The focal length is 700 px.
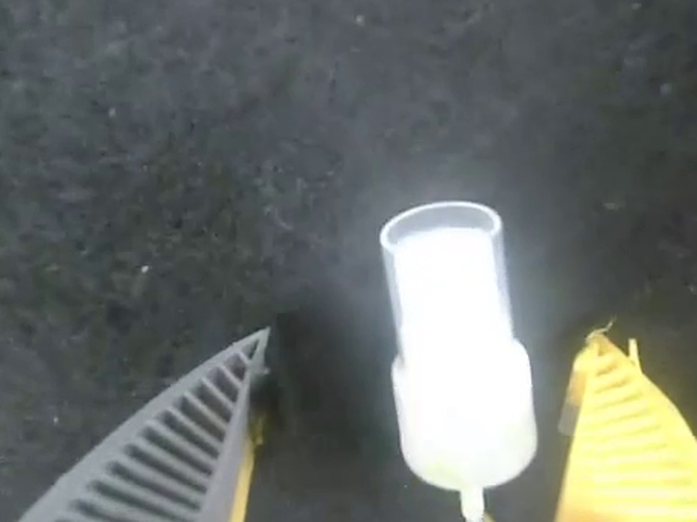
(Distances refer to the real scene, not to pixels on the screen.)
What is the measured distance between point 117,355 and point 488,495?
78mm

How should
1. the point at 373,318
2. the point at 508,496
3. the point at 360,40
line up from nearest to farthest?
the point at 360,40, the point at 373,318, the point at 508,496

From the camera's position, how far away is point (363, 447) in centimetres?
13.5

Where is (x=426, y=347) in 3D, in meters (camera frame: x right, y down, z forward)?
(0.011, 0.013, 0.103)

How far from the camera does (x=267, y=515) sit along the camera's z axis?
144 millimetres

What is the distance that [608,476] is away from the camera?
9.2cm

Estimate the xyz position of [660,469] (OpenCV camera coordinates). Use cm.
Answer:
(4.1, 2.7, 9.2)

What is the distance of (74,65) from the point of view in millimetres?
99

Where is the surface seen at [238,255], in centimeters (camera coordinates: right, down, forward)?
(-1.8, -0.1, 11.4)

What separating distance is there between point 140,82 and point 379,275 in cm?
4.7

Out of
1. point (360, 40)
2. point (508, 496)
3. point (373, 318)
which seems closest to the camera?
point (360, 40)

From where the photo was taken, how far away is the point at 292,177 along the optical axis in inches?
4.19

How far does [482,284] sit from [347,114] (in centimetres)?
3.2

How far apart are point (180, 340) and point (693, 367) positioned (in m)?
0.090

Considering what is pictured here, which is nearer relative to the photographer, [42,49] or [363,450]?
[42,49]

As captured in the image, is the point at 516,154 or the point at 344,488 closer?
the point at 516,154

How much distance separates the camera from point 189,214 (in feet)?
0.361

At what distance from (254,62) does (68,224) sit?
0.040 metres

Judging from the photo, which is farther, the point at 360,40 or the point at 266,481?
the point at 266,481

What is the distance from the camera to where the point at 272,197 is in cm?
10.8

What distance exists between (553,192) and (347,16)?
0.041 metres

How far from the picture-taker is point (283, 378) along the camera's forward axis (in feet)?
0.414

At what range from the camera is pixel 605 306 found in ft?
0.386
